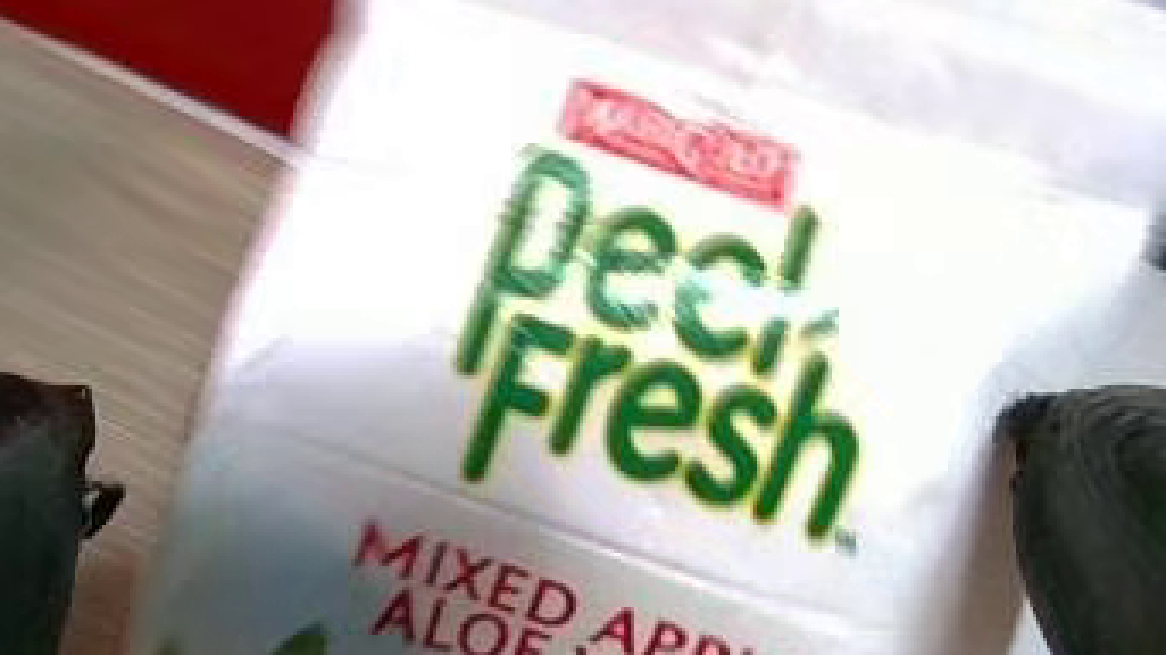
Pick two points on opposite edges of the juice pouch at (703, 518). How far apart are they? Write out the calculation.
Actual size ≈ 6.5 cm
Edge pixels: (215, 362), (1010, 617)
Apparent size = √((1010 − 215)² + (617 − 362)²) = 835 px
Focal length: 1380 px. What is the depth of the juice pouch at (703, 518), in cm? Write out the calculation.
Distance from the camera = focal length × actual size / apparent size = 1380 × 6.5 / 835 = 10.7 cm
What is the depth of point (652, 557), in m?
0.106
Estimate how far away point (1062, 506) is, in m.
0.093
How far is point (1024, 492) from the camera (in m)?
0.099
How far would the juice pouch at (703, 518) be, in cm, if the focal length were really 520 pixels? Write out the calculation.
Distance from the camera = focal length × actual size / apparent size = 520 × 6.5 / 835 = 4.0 cm
